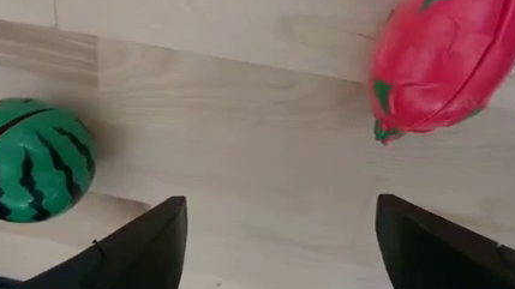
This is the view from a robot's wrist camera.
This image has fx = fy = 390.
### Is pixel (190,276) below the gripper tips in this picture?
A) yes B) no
A) yes

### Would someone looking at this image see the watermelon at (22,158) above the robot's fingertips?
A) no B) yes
B) yes

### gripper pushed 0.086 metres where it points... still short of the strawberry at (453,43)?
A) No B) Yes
A) No

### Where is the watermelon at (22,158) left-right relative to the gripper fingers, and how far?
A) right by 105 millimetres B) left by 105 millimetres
B) left by 105 millimetres

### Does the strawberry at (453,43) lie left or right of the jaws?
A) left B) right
B) right

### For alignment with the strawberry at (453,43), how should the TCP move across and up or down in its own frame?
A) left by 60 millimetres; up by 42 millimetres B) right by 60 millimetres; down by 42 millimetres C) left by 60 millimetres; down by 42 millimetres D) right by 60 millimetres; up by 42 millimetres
D) right by 60 millimetres; up by 42 millimetres

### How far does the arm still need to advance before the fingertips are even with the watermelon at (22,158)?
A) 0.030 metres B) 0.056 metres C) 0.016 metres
B) 0.056 metres

